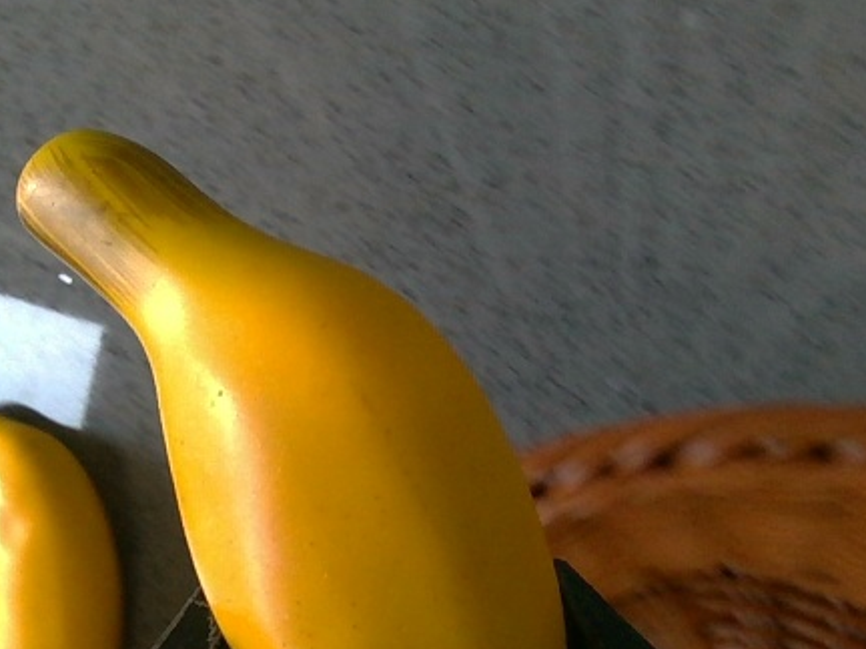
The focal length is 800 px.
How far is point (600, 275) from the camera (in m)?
0.22
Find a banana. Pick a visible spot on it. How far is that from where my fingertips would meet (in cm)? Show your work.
Where the fingertips would meet: pixel (392, 588), depth: about 10.0 cm
Banana: pixel (365, 539), depth: about 7.4 cm
Forward = object depth - fingertip depth = 7.4 - 10.0 = -2.6 cm
Right of the fingertips: about -0.5 cm
Down from the fingertips: about -1.0 cm
Distance = sqrt(forward^2 + right^2 + down^2) = sqrt((-2.6)^2 + (-0.5)^2 + (-1.0)^2) = 2.8 cm
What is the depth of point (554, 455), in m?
0.16
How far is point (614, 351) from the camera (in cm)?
22.0
